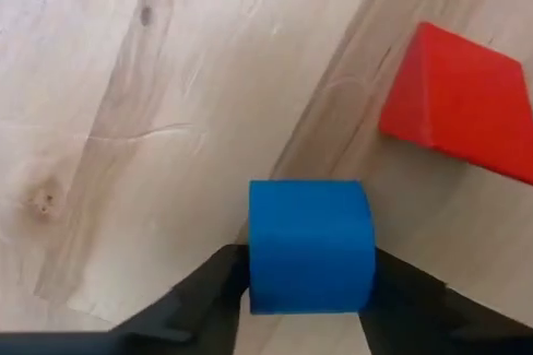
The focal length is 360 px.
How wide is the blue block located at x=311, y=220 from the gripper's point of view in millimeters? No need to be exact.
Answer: 27 millimeters
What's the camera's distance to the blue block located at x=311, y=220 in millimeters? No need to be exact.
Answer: 78 millimeters
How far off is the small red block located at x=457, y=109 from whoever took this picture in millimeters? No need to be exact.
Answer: 72 millimeters
